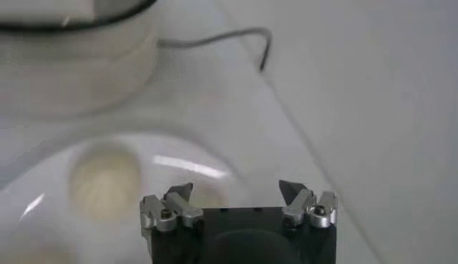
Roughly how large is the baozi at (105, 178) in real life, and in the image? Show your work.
Real size ≈ 9.9 cm
Edge pixels: (105, 143), (105, 220)
Size in pixels = 220 − 143 = 77 px
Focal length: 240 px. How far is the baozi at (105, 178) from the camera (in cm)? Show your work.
Distance = focal length × real size ÷ size in pixels = 240 × 9.9 ÷ 77 = 30.9 cm
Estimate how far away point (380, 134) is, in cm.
32.1
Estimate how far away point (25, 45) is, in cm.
21.0
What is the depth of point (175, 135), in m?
0.378
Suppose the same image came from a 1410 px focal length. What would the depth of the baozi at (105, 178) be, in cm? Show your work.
Distance = focal length × real size ÷ size in pixels = 1410 × 9.9 ÷ 77 = 181.3 cm
